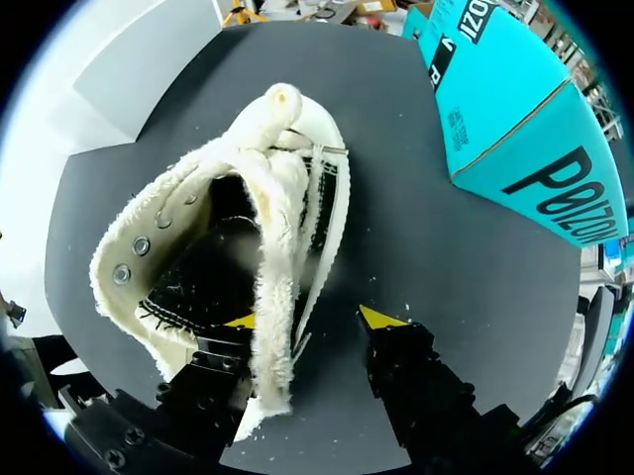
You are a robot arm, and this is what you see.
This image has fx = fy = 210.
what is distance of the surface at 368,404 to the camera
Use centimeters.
Somewhere near 12.9 cm.
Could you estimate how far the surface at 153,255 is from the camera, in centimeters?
Roughly 7.9 cm from the viewpoint.
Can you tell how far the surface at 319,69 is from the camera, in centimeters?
I'd say 18.9 cm.
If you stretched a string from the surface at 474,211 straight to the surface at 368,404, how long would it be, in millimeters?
197 mm or so.
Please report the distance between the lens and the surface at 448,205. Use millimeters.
I'd say 158 mm.
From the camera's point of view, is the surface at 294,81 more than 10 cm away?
yes
